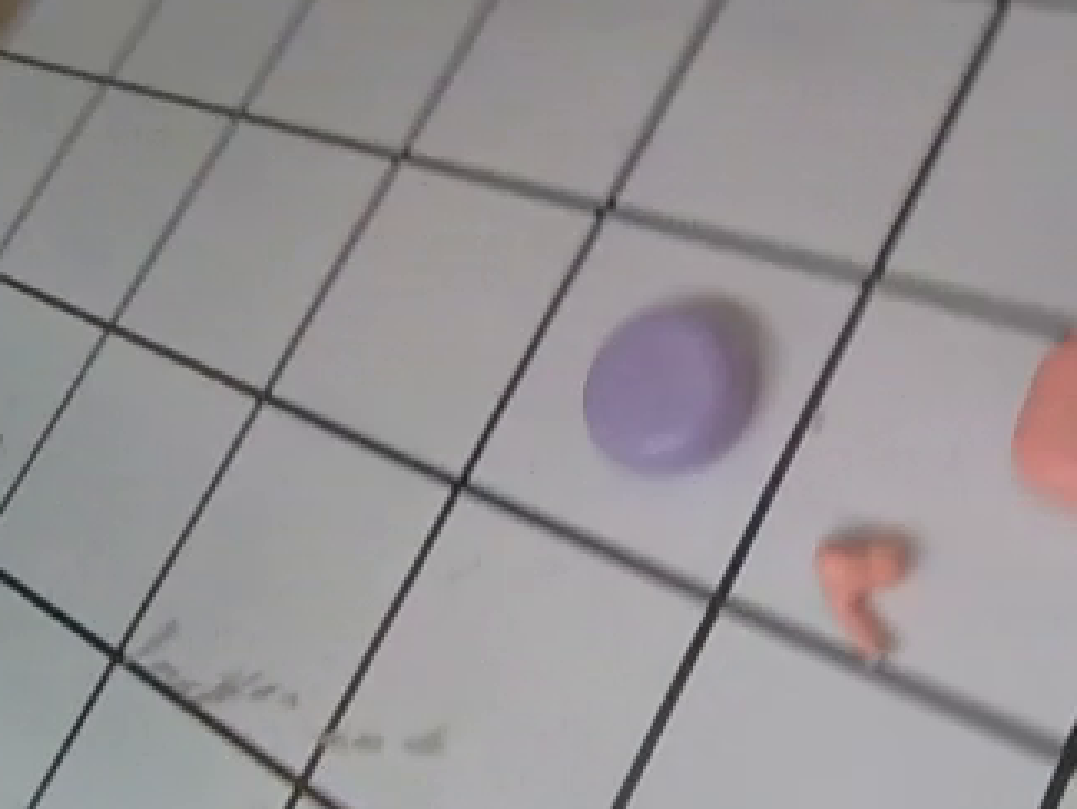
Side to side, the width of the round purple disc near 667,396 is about 0.05 meters.
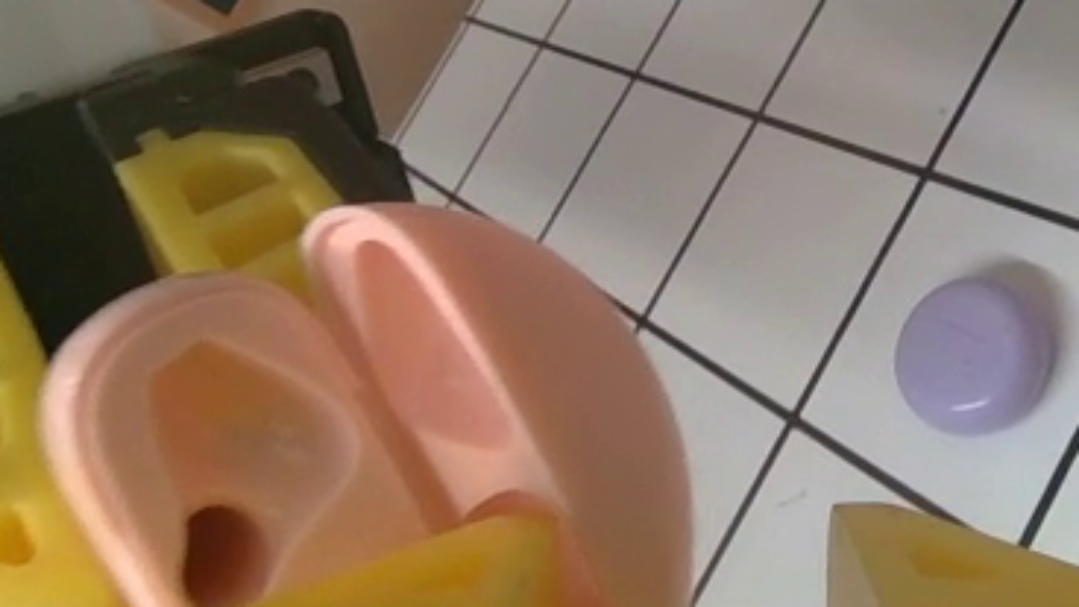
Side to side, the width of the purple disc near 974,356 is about 0.05 meters.
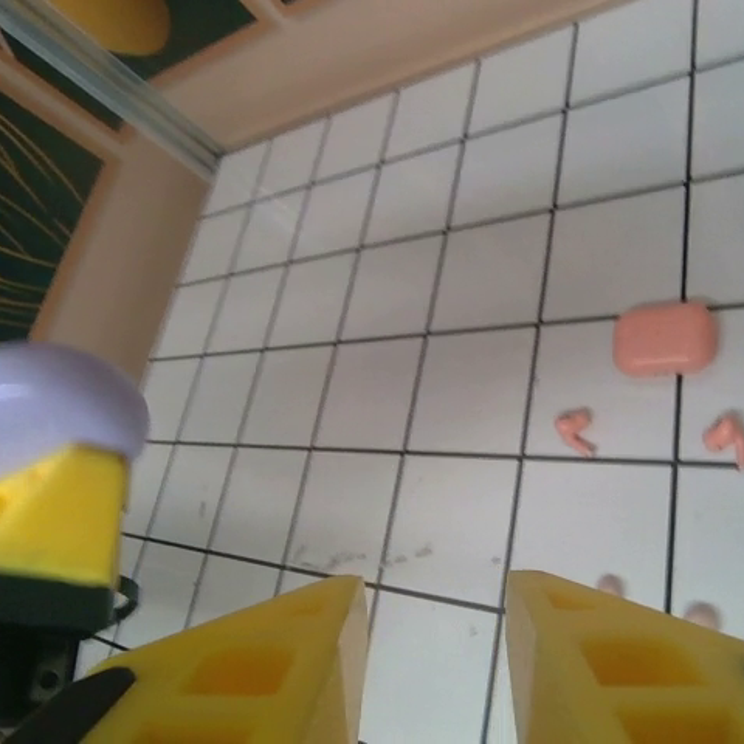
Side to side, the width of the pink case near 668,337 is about 0.06 meters.
